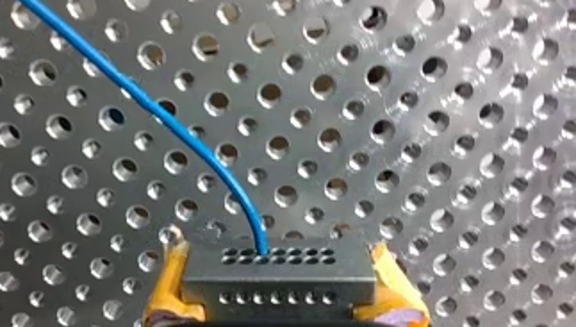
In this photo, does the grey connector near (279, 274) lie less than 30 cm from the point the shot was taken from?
Yes.
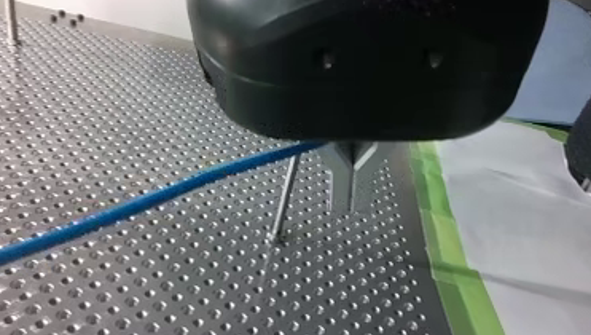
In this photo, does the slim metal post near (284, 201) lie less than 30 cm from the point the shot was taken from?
No.
